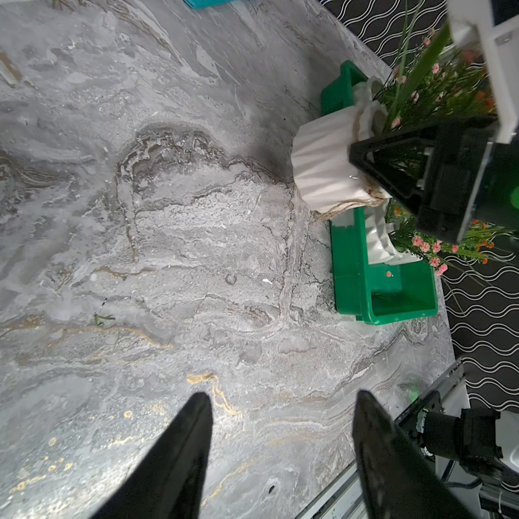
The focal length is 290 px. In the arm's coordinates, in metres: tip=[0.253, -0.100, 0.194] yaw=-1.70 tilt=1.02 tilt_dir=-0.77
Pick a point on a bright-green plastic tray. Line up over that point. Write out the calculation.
Bright-green plastic tray: at (357, 269)
Where the gripper would land: (117, 368)
Error right in the image ~ 0.267 m
Error up in the image ~ 0.104 m
Image right, in the arm's axes = (cos(yaw), sin(yaw)) = (cos(-1.70), sin(-1.70)) = (-0.129, -0.992)
Image up, in the arm's axes = (-sin(yaw), cos(yaw)) = (0.992, -0.129)
Move = error right * image right + error up * image up = 0.267 * (-0.129, -0.992) + 0.104 * (0.992, -0.129) = (0.069, -0.278) m
Goal = tip + move = (0.253, -0.100) + (0.069, -0.278) = (0.322, -0.378) m
Length of the move = sqrt(0.069**2 + (-0.278)**2) = 0.286 m
Lined up before moving (within 0.02 m)? 0.286 >= 0.02, so no
